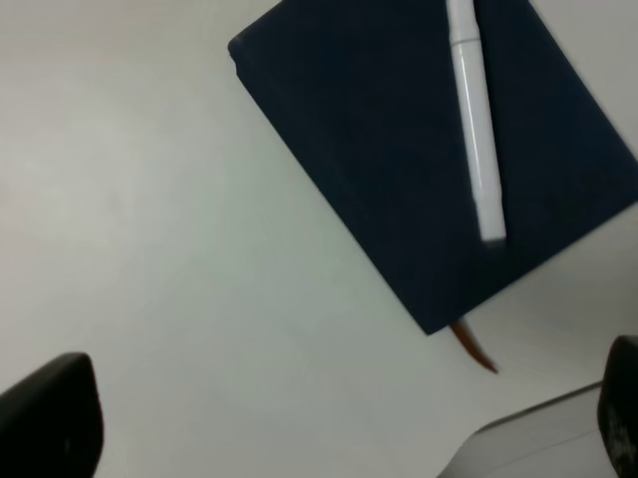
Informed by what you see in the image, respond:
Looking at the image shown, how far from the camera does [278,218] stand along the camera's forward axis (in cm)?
38.1

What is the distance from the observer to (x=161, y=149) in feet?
1.250

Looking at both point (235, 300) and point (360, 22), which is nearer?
point (360, 22)

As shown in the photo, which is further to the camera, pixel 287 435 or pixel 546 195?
pixel 287 435

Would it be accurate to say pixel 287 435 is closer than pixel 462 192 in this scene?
No

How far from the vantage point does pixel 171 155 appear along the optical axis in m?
0.381

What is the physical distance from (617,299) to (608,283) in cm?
1.1

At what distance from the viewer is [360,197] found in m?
0.368

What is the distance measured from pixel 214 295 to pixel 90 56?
0.547 feet

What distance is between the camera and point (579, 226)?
0.364 metres

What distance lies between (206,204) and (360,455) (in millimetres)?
188

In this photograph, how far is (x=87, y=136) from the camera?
382 millimetres

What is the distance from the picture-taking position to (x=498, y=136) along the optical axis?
36.1 cm

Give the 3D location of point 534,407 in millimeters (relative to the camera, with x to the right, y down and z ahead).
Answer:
(136, 108, 382)

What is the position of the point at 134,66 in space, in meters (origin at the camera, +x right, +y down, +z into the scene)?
(-0.113, -0.105, 0.377)

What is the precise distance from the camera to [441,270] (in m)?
0.369

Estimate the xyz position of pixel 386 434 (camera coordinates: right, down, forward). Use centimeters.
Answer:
(4.4, 12.7, 38.9)

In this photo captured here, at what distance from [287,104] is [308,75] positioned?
0.068ft

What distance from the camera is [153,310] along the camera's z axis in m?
0.390

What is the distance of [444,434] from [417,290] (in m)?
0.096

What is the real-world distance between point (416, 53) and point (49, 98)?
0.227m
